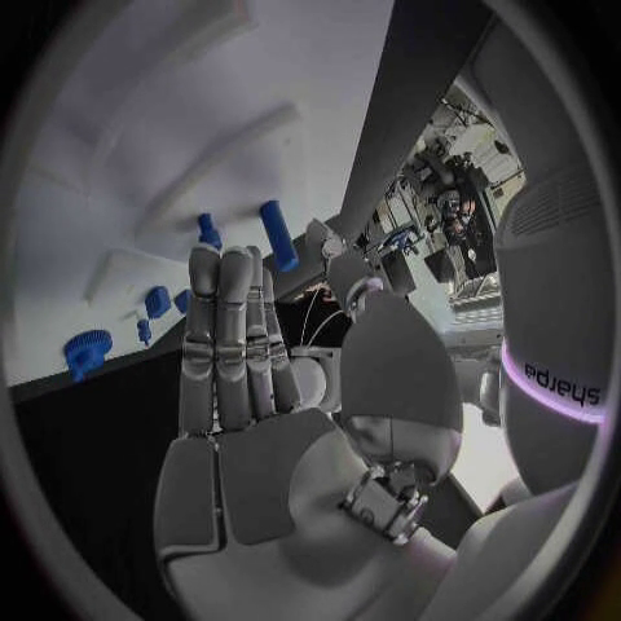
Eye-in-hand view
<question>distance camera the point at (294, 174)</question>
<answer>Approx. 11.1 centimetres</answer>
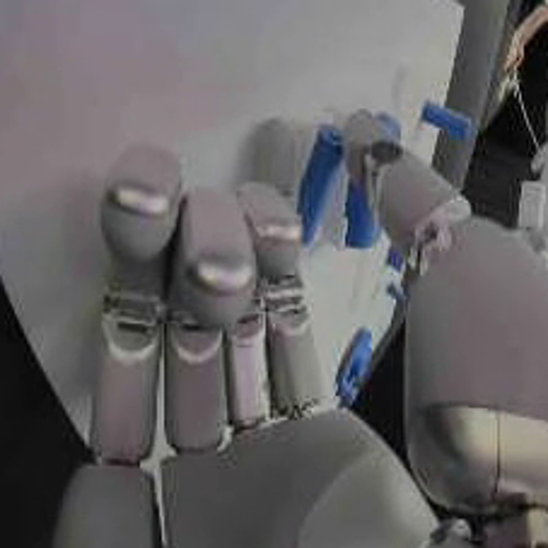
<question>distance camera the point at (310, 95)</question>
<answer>Approx. 14.0 centimetres</answer>
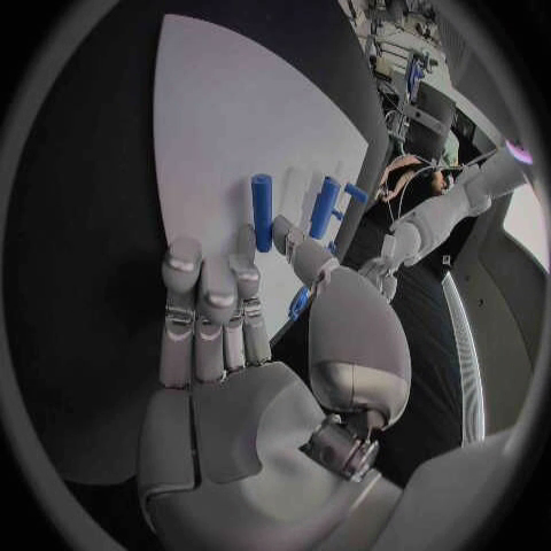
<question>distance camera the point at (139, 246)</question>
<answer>Approx. 7.0 centimetres</answer>
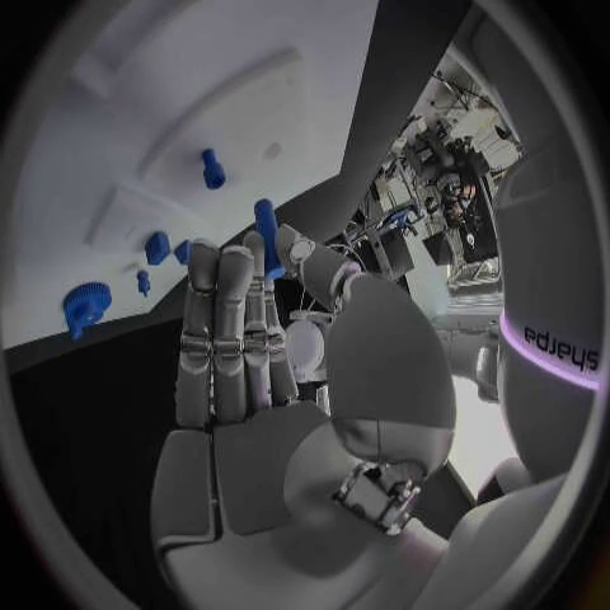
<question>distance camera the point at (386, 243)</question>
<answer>Approx. 117.6 centimetres</answer>
